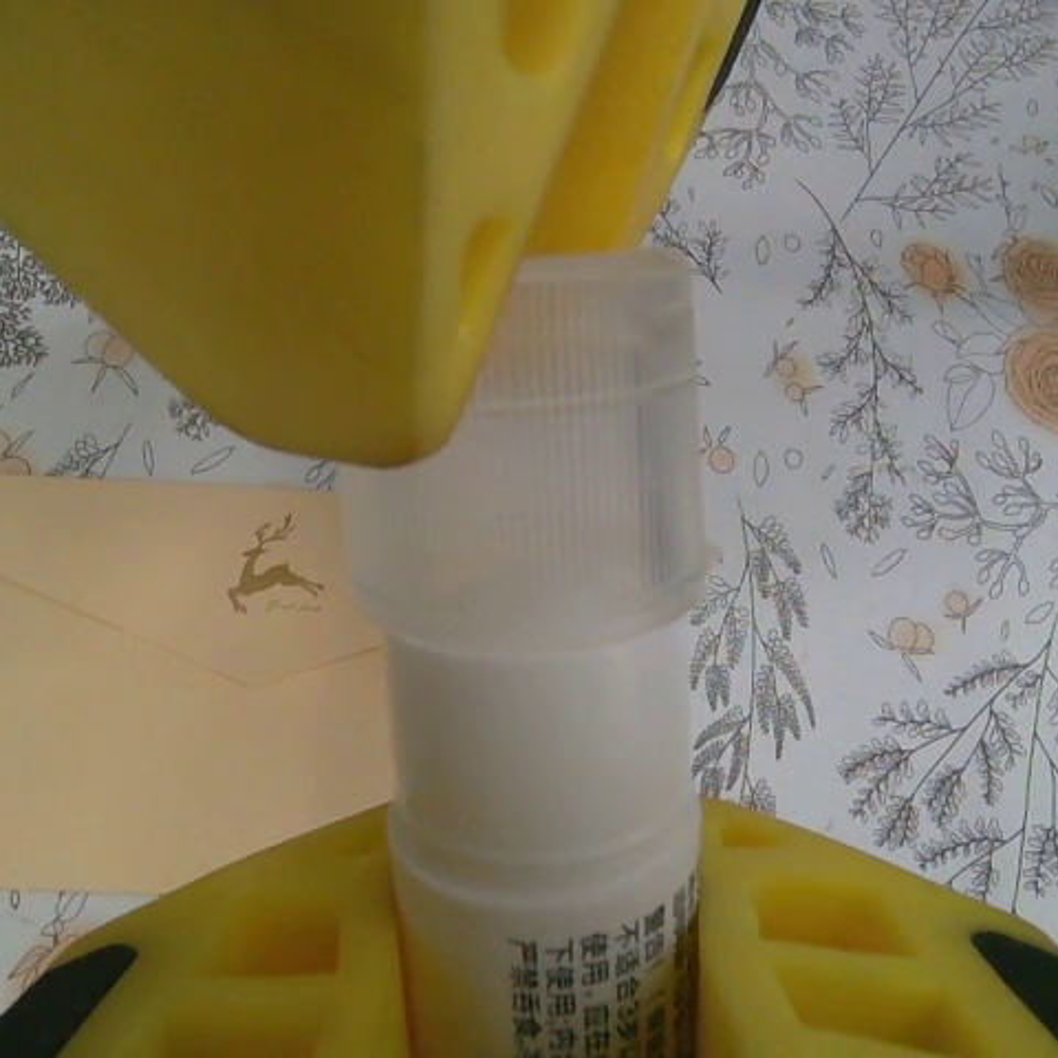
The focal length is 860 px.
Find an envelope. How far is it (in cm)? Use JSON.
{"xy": [111, 684], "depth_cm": 22.7}
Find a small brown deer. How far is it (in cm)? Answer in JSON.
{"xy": [276, 574], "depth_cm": 23.9}
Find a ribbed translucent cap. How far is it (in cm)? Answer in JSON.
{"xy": [552, 530], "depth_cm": 5.7}
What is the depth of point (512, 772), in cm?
5.9
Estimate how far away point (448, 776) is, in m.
0.06
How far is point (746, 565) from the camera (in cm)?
25.3
